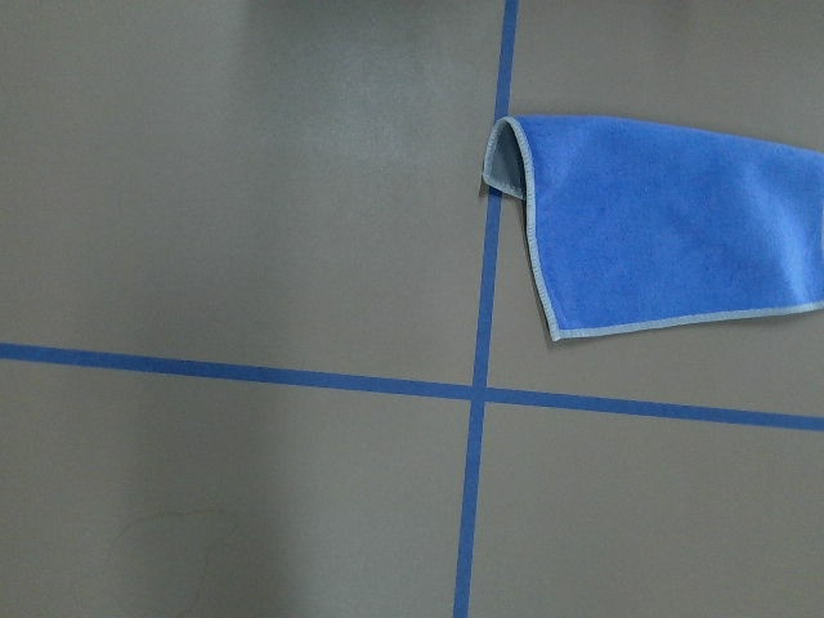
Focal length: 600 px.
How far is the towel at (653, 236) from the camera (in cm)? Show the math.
Physical span ~ 15.1 cm
Opposite edges: (653, 122), (653, 327)
Apparent span = 327 - 122 = 205 px
Distance from the camera = focal length * physical span / apparent span = 600 * 15.1 / 205 = 44.2 cm
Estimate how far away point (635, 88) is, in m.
0.46
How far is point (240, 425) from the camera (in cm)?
39.6
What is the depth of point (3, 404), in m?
0.38
